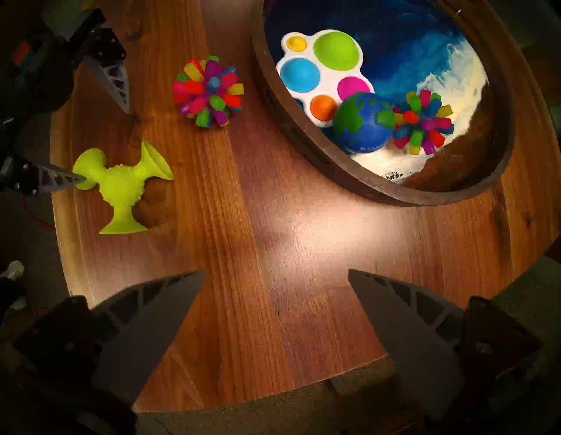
Prompt: Need depth of the spot at pixel (383, 328) from the camera. No need to be exact. Tell me briefly.
Response: Around 0.08 m.

Prompt: Find the real distance, not the image one, between the multicoloured spiky ball at (208, 91) and the blue-green globe ball at (363, 123). No need to be exact. Tell me briefly.
Response: Close to 0.15 m.

Prompt: I want to know how far the multicoloured spiky ball at (208, 91) is from the camera. No need to be exact. Answer in a sentence.
Response: I'd estimate 0.20 m.

Prompt: What distance is the lime-green suction-cup toy at (121, 185) from the camera at? No need to be exact. Tell me briefly.
Response: Depth: 0.20 m.

Prompt: The blue-green globe ball at (363, 123) — depth? No need to be exact. Answer in a sentence.
Response: It's roughly 0.19 m from the lens.

Prompt: Tell me if the spot at pixel (442, 240) is beyond 0.2 m from the camera. True or false?
Response: True.

Prompt: The wooden table at (273, 242) is how far from the camera? No need to be exact. Tell me briefly.
Response: Close to 0.26 m.

Prompt: Tell which is farther away: the spot at pixel (306, 395) or the round tray at (306, 146). Answer in a sentence.
Response: The farther one is the spot at pixel (306, 395).

